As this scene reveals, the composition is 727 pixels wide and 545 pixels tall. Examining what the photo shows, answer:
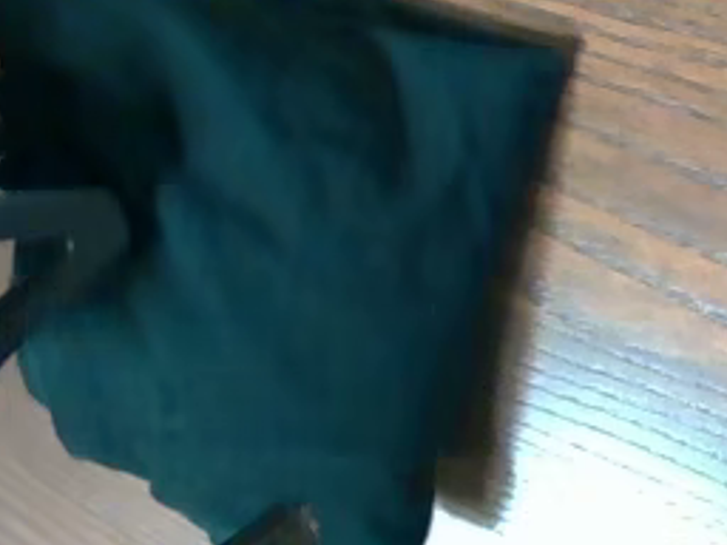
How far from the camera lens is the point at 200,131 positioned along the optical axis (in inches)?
10.54

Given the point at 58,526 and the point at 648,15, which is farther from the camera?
the point at 58,526

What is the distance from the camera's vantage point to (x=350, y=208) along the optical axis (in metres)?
0.259

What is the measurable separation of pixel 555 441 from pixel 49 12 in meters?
0.186

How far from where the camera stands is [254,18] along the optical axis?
27.1cm

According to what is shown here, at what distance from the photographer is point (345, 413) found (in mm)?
265

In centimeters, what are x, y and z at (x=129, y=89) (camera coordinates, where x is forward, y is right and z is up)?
(27.1, -6.2, 5.1)

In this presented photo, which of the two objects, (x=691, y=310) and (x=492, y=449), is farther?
(x=492, y=449)

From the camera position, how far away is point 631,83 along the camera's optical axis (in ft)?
0.830

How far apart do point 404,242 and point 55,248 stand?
8.8cm

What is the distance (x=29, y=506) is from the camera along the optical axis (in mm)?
382

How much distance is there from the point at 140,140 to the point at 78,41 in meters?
0.032

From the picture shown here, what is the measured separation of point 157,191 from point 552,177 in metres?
0.111

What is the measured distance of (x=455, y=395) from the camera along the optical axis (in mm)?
270

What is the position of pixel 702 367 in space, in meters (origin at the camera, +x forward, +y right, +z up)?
(0.242, 0.093, -0.027)

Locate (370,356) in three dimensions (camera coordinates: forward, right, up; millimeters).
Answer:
(263, 3, -23)

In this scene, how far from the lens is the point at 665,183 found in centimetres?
24.8

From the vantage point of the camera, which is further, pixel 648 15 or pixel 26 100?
pixel 26 100

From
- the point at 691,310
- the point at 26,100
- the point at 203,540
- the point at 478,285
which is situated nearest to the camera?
the point at 691,310

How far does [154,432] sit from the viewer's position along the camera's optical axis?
0.290 meters

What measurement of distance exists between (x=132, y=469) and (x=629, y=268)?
0.541 ft

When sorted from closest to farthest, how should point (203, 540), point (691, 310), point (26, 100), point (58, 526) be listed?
1. point (691, 310)
2. point (26, 100)
3. point (203, 540)
4. point (58, 526)
